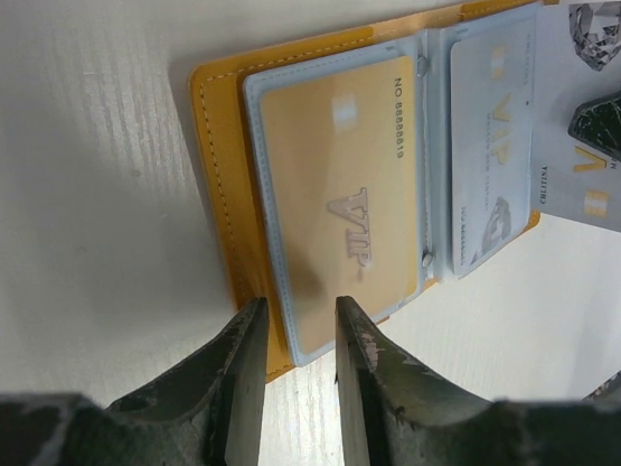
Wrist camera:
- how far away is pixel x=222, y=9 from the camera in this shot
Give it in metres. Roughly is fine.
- 0.12 m
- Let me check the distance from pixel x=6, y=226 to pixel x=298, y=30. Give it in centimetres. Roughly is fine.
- 9 cm
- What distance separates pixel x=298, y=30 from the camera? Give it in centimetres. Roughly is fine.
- 13 cm
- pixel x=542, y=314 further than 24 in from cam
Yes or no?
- no
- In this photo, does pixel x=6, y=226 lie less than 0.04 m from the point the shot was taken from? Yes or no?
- no
